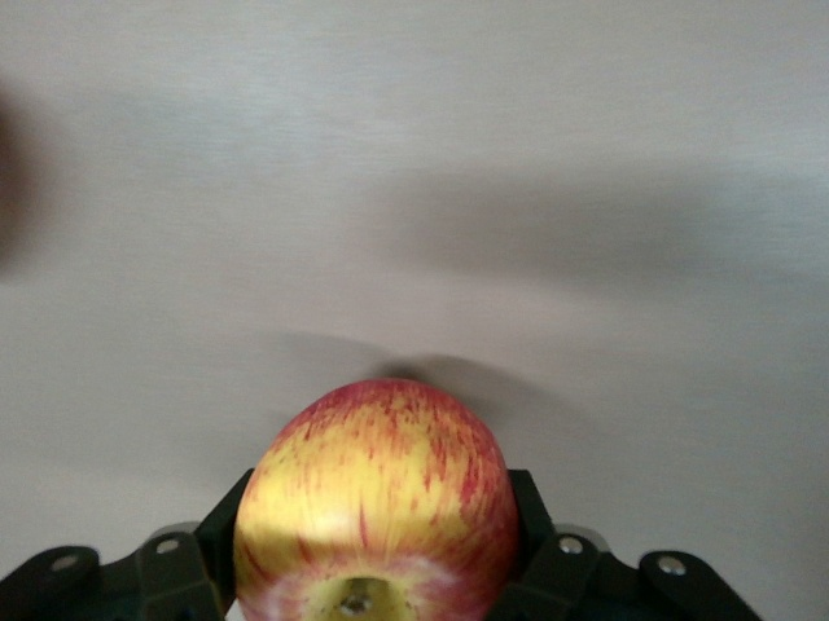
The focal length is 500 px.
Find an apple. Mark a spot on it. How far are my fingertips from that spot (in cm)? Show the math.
Where the fingertips would meet: pixel (387, 505), depth ≈ 16.4 cm
Apple: pixel (378, 516), depth ≈ 10.6 cm
Forward = object depth - fingertip depth = 10.6 - 16.4 = -5.8 cm
Right of the fingertips ≈ 0.2 cm
Down from the fingertips ≈ -2.0 cm
Total distance = √(forward² + right² + down²) = √((-5.8)² + 0.2² + (-2.0)²) = 6.1 cm
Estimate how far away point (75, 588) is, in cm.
9.8
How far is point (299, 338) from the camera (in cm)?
17.5
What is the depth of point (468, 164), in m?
0.153
